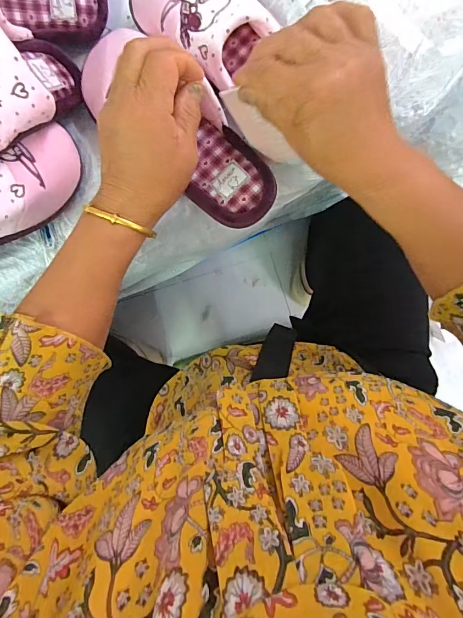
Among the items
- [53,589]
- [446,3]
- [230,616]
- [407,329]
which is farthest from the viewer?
[407,329]

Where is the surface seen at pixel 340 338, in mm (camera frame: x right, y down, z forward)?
(152, 35, 544)

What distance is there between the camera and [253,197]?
352 millimetres

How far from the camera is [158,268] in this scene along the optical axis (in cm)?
66.8

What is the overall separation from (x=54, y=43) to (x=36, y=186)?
0.17 metres

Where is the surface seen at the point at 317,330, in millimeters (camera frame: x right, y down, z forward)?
(121, 25, 549)

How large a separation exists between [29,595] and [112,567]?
40mm

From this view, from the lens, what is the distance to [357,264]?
1.745 ft

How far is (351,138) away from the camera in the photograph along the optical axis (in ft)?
0.79

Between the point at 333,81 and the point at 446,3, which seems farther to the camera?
the point at 446,3

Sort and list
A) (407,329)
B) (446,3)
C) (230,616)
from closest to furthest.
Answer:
(230,616) < (446,3) < (407,329)

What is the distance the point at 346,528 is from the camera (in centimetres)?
20.0

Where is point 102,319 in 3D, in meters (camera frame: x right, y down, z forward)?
(-0.102, 0.006, 0.295)

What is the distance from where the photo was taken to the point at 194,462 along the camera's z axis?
249 millimetres

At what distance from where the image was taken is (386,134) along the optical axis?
24.5cm

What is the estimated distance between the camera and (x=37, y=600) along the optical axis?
0.20m

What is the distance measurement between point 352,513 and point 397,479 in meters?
0.04

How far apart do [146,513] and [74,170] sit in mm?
309

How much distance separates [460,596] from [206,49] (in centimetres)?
38.6

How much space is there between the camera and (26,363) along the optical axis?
265 millimetres

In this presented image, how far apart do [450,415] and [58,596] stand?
0.26m

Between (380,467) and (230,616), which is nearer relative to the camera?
(230,616)

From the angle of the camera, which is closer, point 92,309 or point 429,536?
point 429,536
